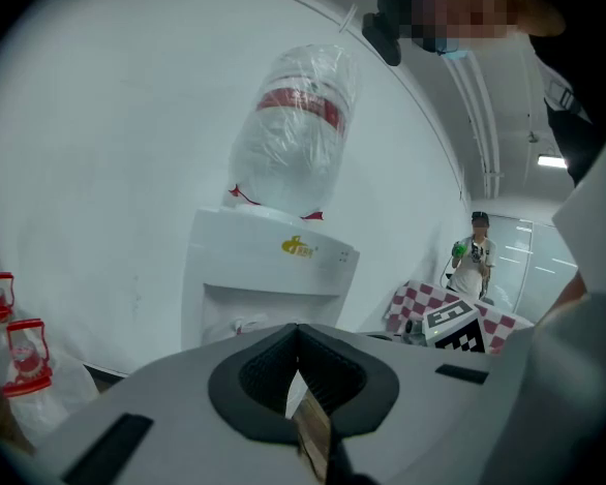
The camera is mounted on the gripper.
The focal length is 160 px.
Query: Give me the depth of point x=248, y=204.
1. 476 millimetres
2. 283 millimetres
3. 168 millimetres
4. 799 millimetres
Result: 2.
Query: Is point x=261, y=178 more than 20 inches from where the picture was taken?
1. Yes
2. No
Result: 2.
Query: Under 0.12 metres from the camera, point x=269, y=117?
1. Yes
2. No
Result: 2.
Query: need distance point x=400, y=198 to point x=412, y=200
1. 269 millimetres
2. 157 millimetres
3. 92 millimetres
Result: 2.
